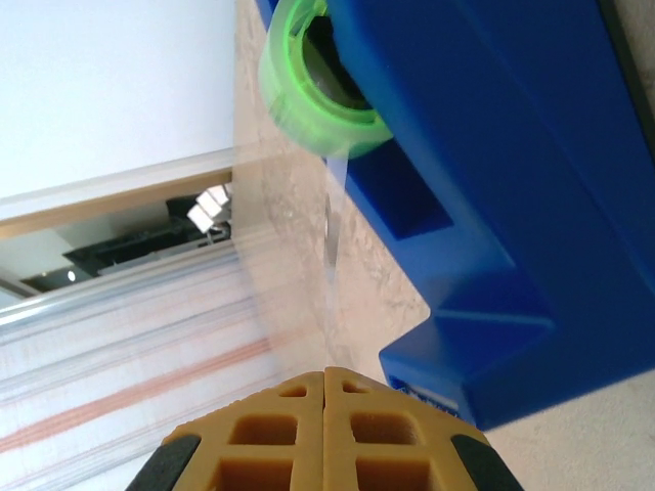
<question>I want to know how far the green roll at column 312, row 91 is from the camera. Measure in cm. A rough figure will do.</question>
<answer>9 cm</answer>
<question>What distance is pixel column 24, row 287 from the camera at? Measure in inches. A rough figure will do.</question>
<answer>135 in</answer>
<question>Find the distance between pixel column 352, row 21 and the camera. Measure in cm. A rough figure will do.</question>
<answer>8 cm</answer>
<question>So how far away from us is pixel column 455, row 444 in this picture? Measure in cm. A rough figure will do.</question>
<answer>6 cm</answer>
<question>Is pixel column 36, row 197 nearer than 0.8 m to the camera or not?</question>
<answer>yes</answer>
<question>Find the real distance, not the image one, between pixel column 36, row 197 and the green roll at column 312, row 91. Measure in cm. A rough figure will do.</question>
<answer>71 cm</answer>
